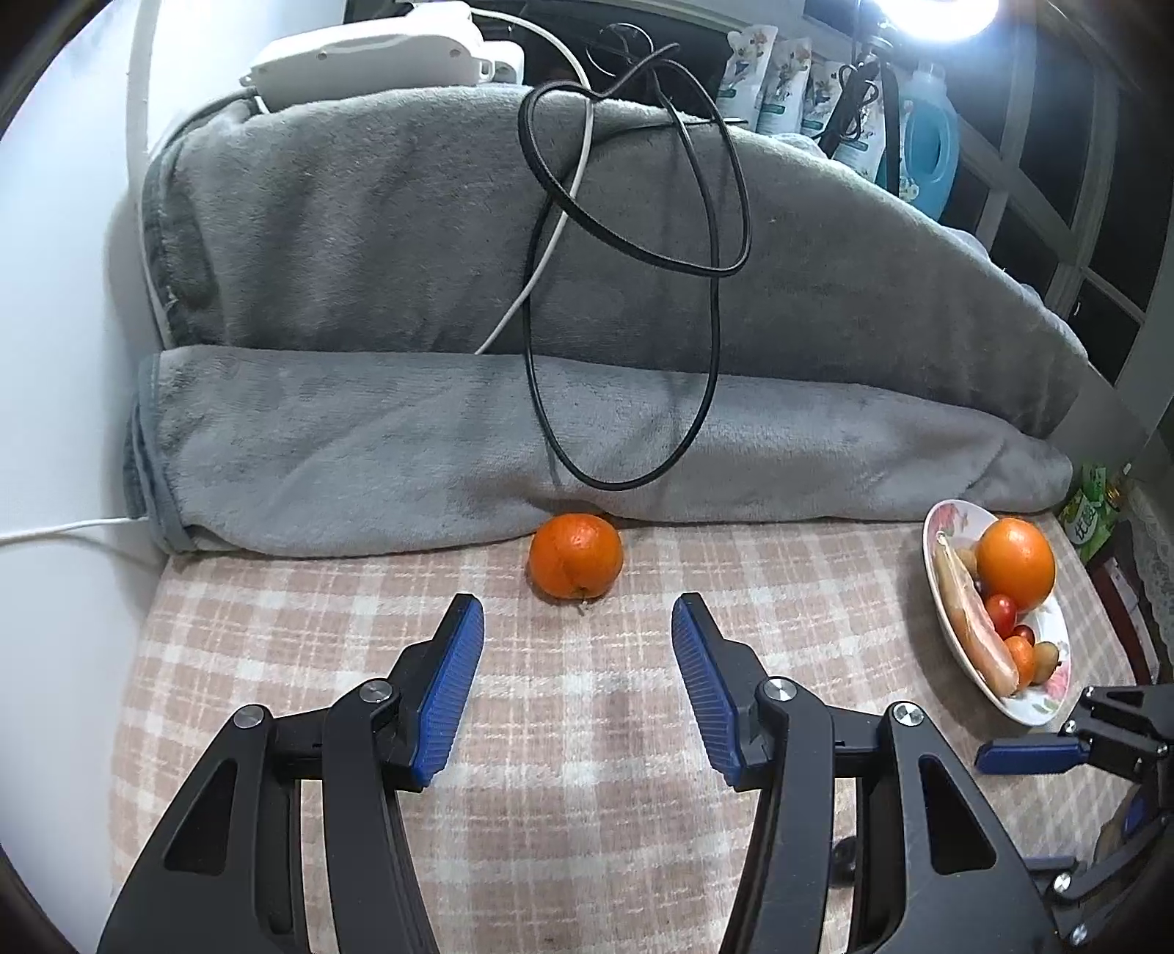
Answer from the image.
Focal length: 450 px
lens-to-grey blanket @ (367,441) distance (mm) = 194
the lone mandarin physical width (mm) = 41
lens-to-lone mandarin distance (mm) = 184
